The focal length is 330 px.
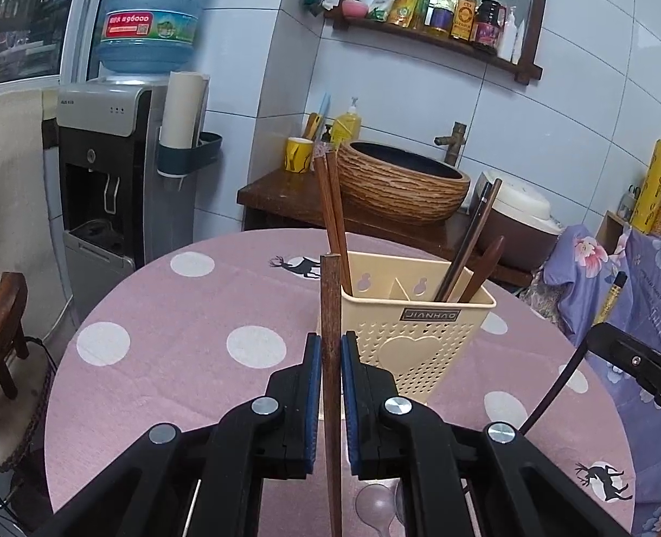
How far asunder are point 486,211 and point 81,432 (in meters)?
0.444

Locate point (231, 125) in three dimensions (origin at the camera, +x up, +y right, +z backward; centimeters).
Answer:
(37.5, -26.2, -79.5)

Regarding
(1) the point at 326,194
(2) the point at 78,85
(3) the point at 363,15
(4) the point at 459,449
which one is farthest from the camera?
(3) the point at 363,15

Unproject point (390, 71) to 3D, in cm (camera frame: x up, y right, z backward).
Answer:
(67.6, 20.7, -98.6)

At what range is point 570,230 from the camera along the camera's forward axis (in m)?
0.754

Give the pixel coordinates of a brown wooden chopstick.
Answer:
[331, 322]

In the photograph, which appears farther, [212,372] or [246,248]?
[246,248]

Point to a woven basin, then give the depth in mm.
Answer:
(402, 187), 749 mm

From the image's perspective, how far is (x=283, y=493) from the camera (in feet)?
0.747

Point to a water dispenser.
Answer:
(114,176)

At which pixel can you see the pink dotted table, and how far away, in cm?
[179,344], 34.2 cm

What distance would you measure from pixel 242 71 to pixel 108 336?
27.90 inches

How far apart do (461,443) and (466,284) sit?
0.258 metres

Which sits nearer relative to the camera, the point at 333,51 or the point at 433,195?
the point at 433,195

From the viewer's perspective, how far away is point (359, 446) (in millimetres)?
66

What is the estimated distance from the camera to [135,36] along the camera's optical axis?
1.633 feet

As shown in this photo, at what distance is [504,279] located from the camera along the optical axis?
746mm

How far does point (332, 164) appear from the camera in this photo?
0.247m

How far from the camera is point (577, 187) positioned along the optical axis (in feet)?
3.276

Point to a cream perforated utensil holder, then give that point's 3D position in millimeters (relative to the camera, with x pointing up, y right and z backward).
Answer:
[418,328], at (-47, 69, -253)

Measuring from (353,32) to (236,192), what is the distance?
70.1 centimetres

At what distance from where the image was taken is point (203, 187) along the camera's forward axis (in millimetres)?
897
